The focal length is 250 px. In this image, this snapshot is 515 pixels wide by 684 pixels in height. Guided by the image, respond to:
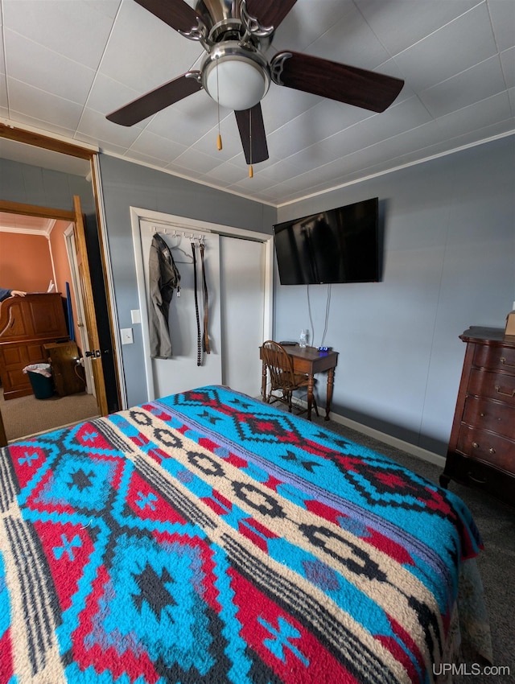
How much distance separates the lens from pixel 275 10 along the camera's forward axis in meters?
0.75

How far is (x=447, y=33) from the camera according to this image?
3.31ft

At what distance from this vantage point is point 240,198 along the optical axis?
2762 millimetres

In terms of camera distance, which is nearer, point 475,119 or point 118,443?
point 118,443

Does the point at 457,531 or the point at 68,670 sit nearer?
the point at 68,670

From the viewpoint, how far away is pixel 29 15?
3.11 ft

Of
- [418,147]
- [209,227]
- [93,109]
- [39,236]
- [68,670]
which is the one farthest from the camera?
[39,236]

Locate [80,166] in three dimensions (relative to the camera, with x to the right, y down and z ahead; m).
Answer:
(-1.39, -1.38, 1.98)

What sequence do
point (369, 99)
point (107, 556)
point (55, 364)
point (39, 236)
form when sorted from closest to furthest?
point (107, 556) < point (369, 99) < point (55, 364) < point (39, 236)

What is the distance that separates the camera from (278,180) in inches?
93.0

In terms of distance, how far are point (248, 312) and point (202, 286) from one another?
74cm

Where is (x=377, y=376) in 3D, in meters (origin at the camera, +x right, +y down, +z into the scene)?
(1.16, 0.33, 2.44)

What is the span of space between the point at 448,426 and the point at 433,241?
4.89 feet

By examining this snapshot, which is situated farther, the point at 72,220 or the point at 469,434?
the point at 72,220

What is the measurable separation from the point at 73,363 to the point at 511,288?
4603 mm

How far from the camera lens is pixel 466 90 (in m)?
1.29

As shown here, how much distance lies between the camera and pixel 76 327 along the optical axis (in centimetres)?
356

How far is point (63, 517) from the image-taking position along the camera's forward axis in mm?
826

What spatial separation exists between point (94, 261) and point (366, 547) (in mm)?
2701

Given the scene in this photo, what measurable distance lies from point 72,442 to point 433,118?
2666 mm

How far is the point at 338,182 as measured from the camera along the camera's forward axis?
7.89 ft

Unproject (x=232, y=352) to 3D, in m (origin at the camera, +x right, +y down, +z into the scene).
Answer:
(-0.31, 0.13, 3.14)

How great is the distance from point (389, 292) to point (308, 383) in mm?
1125
